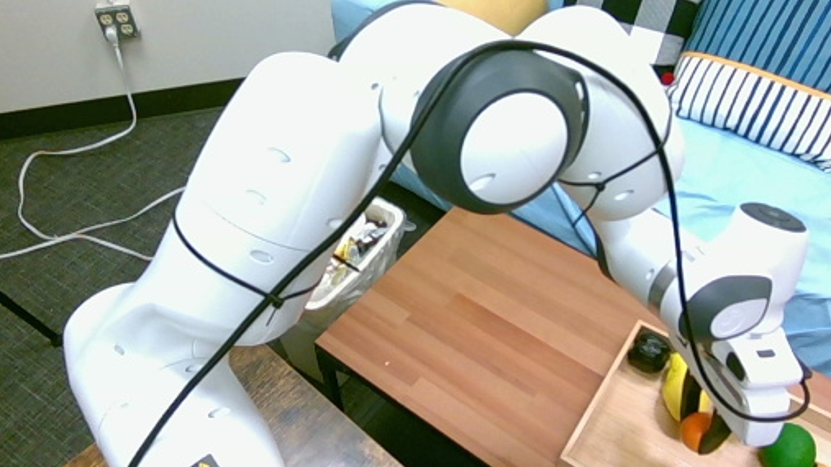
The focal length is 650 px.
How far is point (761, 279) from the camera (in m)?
0.653
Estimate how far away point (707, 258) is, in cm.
66.0
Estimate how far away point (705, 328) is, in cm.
65.0
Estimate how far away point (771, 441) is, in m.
0.720
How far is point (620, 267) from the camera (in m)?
0.726
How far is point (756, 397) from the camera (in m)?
0.701
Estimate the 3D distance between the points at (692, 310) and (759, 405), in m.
0.155
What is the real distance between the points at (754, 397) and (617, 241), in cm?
22.1
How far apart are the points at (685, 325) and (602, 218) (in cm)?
18.6
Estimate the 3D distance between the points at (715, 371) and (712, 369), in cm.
0.7
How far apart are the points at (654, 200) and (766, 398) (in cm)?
33.1
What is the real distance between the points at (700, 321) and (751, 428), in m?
0.163
